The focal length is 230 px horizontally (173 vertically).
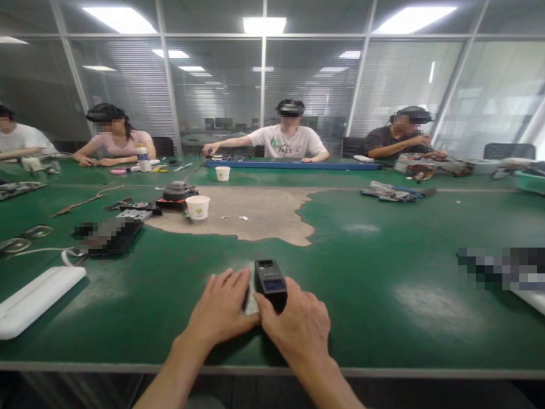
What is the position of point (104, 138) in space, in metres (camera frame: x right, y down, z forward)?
(-1.396, -0.714, 1.712)

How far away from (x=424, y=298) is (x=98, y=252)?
707mm

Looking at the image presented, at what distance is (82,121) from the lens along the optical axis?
3916mm

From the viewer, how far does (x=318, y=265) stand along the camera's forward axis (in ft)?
1.824

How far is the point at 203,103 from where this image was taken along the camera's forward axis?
283.70 inches

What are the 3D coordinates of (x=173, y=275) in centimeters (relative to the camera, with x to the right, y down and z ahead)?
(-20.5, 19.2, 48.0)

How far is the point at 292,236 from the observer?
67.2 cm

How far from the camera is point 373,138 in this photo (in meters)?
2.020

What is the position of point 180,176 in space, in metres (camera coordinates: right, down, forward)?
(-0.534, -0.216, 1.262)

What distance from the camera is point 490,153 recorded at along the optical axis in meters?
2.526

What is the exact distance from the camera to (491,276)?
0.595 metres

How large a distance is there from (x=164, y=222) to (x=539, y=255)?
966 millimetres

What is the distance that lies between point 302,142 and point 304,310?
1.753m

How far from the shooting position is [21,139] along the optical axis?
1947 millimetres

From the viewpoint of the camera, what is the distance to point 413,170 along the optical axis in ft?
4.549
